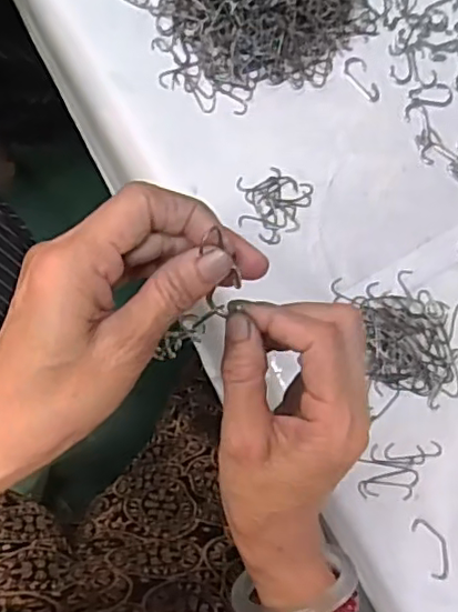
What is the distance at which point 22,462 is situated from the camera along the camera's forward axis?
0.229 meters

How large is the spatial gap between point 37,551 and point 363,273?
0.308 metres

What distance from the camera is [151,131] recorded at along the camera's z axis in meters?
0.456

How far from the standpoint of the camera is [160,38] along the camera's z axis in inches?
18.23

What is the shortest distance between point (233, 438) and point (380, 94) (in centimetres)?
32.9

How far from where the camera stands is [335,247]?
472mm

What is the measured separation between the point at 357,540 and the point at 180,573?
0.127m

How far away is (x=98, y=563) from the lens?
45.6 centimetres

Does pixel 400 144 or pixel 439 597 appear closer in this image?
pixel 439 597

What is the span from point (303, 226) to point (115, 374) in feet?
0.886

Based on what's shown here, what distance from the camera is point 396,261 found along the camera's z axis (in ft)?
1.575

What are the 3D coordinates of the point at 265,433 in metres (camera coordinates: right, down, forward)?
(0.015, 0.054, 0.275)

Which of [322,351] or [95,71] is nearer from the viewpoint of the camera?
[322,351]

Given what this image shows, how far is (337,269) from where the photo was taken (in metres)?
0.470

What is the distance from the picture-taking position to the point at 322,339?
10.67 inches

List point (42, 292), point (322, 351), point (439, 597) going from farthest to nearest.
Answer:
point (439, 597), point (322, 351), point (42, 292)

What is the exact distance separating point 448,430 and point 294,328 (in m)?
0.247

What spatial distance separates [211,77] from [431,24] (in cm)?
18.1

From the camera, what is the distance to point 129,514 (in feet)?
1.830

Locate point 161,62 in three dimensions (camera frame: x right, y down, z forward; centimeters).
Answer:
(-4.8, -17.0, 46.2)

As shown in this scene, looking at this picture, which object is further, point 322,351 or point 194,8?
point 194,8

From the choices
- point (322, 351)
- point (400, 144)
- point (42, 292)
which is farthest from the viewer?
point (400, 144)

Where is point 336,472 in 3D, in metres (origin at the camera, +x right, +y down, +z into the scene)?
(0.045, 0.070, 0.273)
